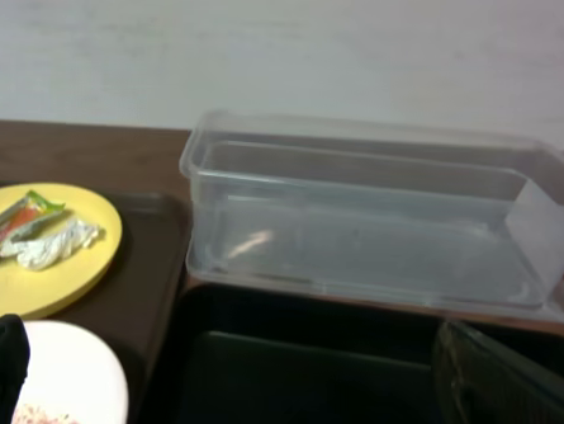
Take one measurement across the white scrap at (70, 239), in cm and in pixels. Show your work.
Real span ≈ 7.2 cm
Opposite edges: (17, 257), (100, 230)
Span in pixels = sqrt((100 - 17)^2 + (257 - 230)^2) = 87 px
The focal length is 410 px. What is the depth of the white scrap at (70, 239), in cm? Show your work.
Depth = focal length * real span / span in pixels = 410 * 7.2 / 87 = 33.9 cm
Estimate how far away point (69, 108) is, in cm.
61.8
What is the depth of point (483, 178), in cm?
40.0
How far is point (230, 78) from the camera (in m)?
0.579
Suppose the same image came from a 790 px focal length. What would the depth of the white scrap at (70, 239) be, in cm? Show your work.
Depth = focal length * real span / span in pixels = 790 * 7.2 / 87 = 65.4 cm
